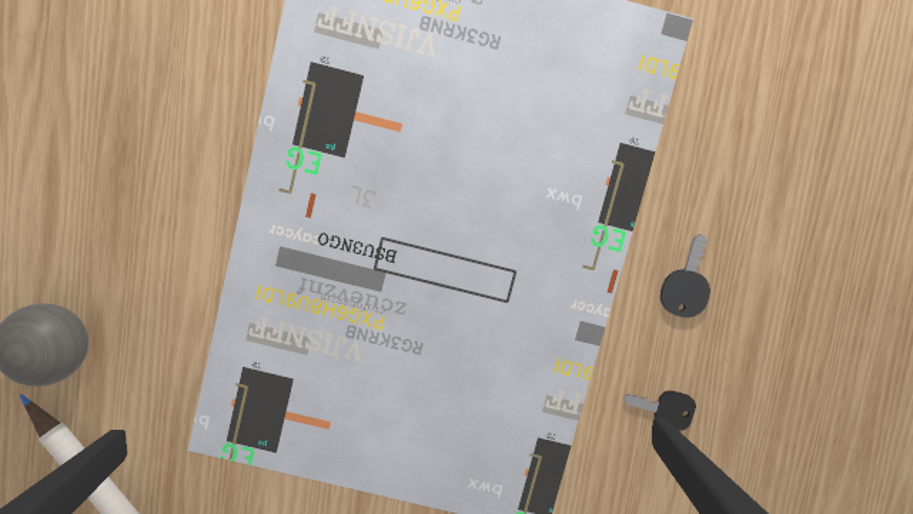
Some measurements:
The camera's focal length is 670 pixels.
The distance separating the key located at (668, 407) from the fingertips is 29 cm.
Relative to where the gripper currently aims, the marker located at (67, 447) lies 19 cm to the left and 11 cm down.
Measured left/right from the fingertips, the ball located at (42, 344) sits 19 cm to the left.
The surface at (465, 10) lies roughly 28 cm from the fingertips.
